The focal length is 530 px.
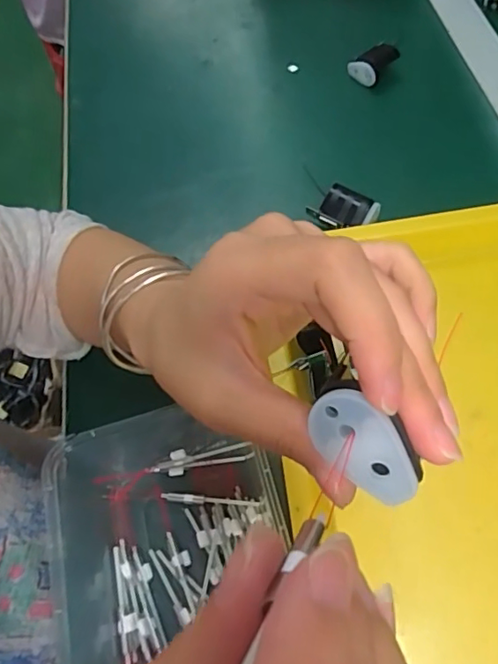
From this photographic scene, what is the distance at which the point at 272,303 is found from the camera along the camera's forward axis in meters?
0.148

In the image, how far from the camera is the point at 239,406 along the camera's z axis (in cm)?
16.3

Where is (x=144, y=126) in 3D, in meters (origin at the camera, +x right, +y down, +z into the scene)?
(-0.089, -0.205, 0.545)

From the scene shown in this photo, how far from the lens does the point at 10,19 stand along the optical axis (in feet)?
6.034

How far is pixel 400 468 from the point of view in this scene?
0.136m

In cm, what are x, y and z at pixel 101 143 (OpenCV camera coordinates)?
(-12.9, -18.6, 54.8)

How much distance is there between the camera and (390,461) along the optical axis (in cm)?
13.6

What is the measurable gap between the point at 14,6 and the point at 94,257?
6.278 feet

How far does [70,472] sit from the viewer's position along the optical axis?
357mm

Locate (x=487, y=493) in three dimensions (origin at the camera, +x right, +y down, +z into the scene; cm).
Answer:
(15.4, 10.1, 31.2)

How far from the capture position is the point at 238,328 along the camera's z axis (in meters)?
0.158

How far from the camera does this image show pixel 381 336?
12.3 centimetres

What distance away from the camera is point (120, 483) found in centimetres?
34.8
